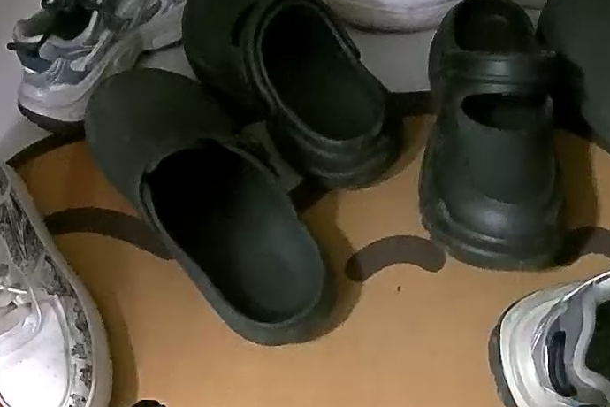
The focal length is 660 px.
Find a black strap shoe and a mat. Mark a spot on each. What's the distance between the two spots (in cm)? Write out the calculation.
Black strap shoe: pixel (491, 139), depth ~ 45.4 cm
Mat: pixel (364, 364), depth ~ 47.7 cm
Gap in the image plane ~ 18.5 cm
Depth gap = 47.7 - 45.4 = 2.3 cm
Total distance = sqrt(gap in the image plane**2 + depth gap**2) = sqrt(18.5**2 + 2.3**2) = 18.6 cm
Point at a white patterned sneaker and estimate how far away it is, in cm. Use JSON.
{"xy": [14, 290], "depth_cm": 42.6}
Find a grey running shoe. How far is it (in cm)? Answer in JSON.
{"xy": [108, 19], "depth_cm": 50.4}
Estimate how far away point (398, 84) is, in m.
0.57
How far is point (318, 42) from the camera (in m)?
0.50
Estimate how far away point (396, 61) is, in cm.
57.8
